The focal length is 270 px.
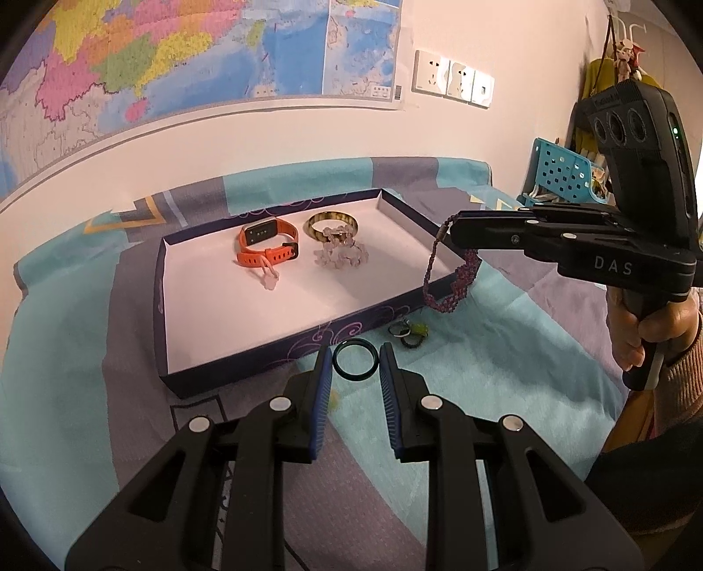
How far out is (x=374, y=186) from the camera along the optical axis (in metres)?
0.47

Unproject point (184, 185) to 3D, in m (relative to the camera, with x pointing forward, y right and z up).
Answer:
(0.317, -0.246, 0.143)

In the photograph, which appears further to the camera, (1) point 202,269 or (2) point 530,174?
(2) point 530,174

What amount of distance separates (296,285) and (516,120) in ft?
2.54

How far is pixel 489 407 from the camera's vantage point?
0.554 ft

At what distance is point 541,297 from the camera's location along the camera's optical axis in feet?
0.87

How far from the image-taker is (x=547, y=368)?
194 millimetres

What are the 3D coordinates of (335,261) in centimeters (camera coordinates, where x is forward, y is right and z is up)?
(27.5, -1.8, 2.3)

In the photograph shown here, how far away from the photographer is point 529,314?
0.804 feet

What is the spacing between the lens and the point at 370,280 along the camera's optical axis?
0.865ft

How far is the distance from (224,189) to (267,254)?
173 mm

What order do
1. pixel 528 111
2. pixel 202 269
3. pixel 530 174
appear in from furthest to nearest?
pixel 530 174 > pixel 528 111 > pixel 202 269

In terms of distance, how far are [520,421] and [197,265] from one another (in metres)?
0.30

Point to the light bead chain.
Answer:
[448, 281]

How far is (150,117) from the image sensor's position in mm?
232

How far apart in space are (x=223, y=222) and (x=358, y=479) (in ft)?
0.93

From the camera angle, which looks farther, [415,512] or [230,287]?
[230,287]

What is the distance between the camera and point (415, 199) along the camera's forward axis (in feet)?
1.34

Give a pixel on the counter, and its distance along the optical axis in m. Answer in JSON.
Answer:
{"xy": [505, 352], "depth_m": 0.209}
